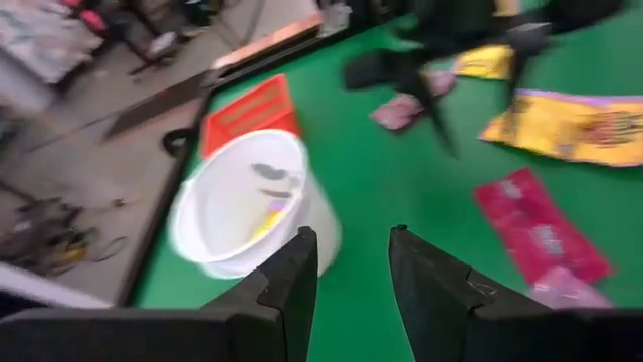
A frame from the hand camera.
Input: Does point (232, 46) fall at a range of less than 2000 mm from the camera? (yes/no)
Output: No.
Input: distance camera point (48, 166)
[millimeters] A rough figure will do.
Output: 3709
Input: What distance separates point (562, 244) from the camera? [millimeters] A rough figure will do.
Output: 256
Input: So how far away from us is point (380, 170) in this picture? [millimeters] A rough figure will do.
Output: 390
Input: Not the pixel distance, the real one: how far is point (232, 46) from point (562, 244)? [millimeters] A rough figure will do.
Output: 3586
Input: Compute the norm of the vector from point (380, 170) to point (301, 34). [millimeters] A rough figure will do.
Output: 434
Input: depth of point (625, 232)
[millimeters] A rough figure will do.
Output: 245
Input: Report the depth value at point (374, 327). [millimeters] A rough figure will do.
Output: 287
